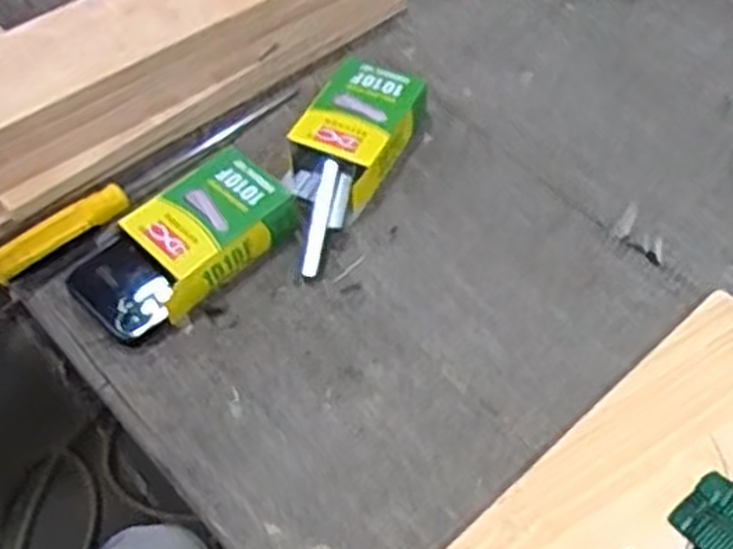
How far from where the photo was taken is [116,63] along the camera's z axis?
0.706 metres

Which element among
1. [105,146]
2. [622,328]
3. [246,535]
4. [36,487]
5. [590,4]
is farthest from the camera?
[36,487]

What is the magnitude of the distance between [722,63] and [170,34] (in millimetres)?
478

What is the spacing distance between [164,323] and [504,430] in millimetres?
249

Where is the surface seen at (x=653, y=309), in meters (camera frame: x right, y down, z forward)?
(0.202, 0.025, 0.648)

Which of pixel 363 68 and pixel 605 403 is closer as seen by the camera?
pixel 605 403

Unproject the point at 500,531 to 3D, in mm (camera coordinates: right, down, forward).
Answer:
(79, 153, 539)

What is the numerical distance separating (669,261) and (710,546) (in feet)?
0.721

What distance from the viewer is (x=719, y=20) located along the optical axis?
0.850m

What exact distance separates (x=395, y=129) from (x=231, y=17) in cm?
16.5

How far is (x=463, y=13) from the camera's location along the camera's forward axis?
864mm

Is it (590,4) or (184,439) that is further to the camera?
(590,4)

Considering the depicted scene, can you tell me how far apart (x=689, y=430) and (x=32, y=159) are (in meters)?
0.507

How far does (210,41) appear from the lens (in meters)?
0.746

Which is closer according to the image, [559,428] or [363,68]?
[559,428]

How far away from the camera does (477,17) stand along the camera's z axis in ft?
2.823

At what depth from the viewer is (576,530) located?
1.771ft

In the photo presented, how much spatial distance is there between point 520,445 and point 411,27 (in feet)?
1.427

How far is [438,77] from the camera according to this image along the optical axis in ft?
2.729

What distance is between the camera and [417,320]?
25.76 inches

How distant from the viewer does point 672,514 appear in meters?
0.543

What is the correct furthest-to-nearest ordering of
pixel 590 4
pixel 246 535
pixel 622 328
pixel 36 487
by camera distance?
1. pixel 36 487
2. pixel 590 4
3. pixel 622 328
4. pixel 246 535

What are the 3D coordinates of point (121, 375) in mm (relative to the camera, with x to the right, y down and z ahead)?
(-172, 71, 636)
